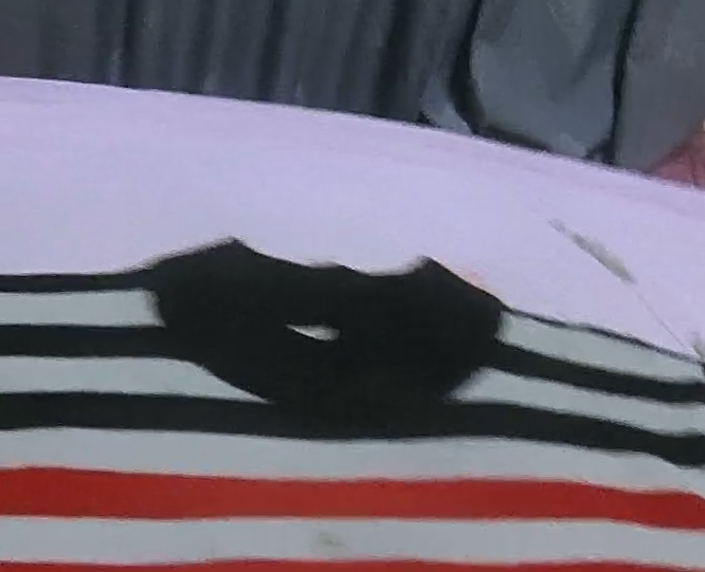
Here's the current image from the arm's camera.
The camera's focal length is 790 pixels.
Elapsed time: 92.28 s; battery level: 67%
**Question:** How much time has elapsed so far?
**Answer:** The elapsed time is 92.28 s.

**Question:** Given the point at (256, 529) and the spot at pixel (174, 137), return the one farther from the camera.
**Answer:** The spot at pixel (174, 137) sits farther back.

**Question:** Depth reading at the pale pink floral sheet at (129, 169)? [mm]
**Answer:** 418 millimeters, roughly.

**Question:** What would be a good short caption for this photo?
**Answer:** Striped fabric on a pale sheet

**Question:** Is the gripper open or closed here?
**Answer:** Can't tell; no gripper is visible

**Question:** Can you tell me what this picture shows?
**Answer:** It shows fabric with black, red and pale stripes and a large black patch, lying on a pale lavender surface with grey folded material behind it.

